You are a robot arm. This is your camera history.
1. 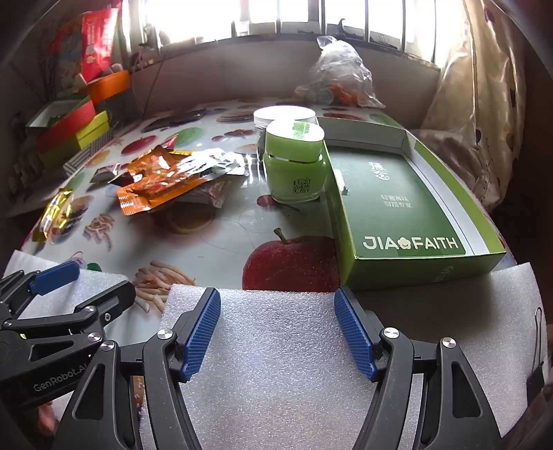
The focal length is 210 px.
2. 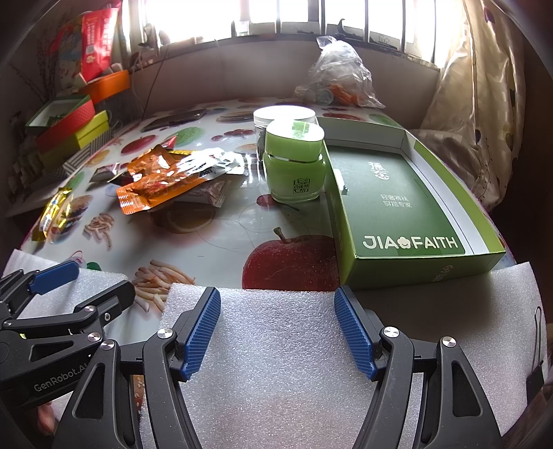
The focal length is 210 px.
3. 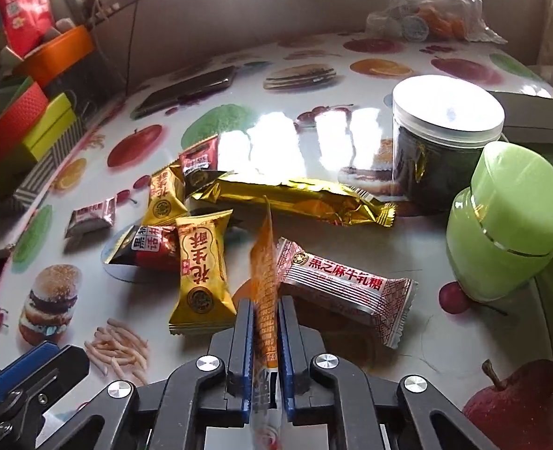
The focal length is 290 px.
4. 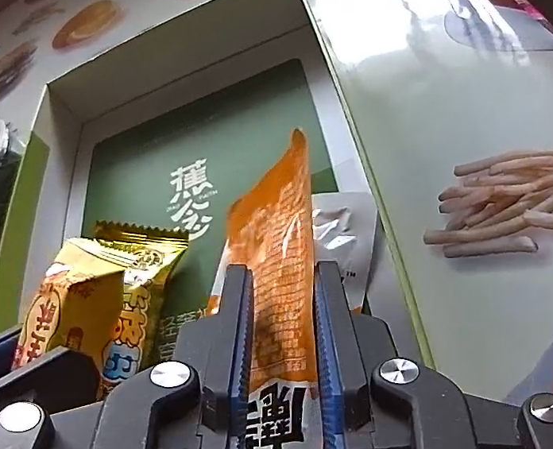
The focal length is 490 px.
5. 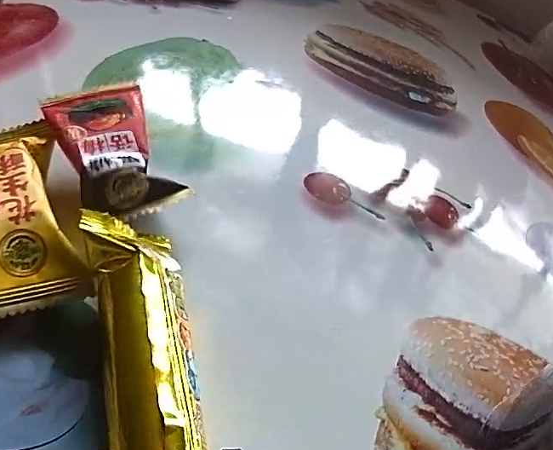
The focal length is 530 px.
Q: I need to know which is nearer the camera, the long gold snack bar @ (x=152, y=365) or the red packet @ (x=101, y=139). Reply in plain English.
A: The nearer to the camera, of the long gold snack bar @ (x=152, y=365) and the red packet @ (x=101, y=139), is the long gold snack bar.
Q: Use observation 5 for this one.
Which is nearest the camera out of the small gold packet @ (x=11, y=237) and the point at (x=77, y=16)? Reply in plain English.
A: Checking the small gold packet @ (x=11, y=237) against the point at (x=77, y=16), the one with less depth is the small gold packet @ (x=11, y=237).
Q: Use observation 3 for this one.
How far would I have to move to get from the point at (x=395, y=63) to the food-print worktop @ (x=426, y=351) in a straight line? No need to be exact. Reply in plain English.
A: The distance from the point at (x=395, y=63) to the food-print worktop @ (x=426, y=351) is 35 centimeters.
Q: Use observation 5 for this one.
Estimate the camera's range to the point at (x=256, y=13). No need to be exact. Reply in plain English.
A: The estimated depth of the point at (x=256, y=13) from the camera is 31 centimeters.
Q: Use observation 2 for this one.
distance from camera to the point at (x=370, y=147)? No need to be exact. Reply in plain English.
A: Along the camera's viewing axis, the point at (x=370, y=147) is 27 centimeters out.
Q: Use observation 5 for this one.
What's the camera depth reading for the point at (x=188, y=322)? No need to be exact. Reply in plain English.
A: The estimated depth of the point at (x=188, y=322) from the camera is 15 centimeters.
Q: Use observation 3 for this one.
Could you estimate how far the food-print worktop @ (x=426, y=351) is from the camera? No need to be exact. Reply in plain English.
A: Seen from the camera, the food-print worktop @ (x=426, y=351) lies at a depth of 11 centimeters.
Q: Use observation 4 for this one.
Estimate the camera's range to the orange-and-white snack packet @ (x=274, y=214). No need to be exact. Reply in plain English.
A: Relative to the camera, the orange-and-white snack packet @ (x=274, y=214) sits at a depth of 15 centimeters.
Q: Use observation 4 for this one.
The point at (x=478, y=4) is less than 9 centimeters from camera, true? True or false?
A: False.
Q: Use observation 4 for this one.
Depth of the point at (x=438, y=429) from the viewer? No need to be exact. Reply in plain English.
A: The z-distance from the camera to the point at (x=438, y=429) is 7 centimeters.
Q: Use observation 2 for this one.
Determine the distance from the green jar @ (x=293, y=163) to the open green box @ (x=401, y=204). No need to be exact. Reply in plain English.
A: The distance of the green jar @ (x=293, y=163) from the open green box @ (x=401, y=204) is about 12 centimeters.
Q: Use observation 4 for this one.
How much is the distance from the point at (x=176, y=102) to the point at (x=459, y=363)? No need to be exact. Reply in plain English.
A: The segment joining the point at (x=176, y=102) and the point at (x=459, y=363) has a length of 18 centimeters.
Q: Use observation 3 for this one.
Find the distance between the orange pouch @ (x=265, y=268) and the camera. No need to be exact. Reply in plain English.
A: The distance between the camera and the orange pouch @ (x=265, y=268) comes out to 12 centimeters.
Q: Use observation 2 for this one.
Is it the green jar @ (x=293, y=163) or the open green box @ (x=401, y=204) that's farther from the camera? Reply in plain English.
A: Between the green jar @ (x=293, y=163) and the open green box @ (x=401, y=204), the greater distance from the camera belongs to the open green box.
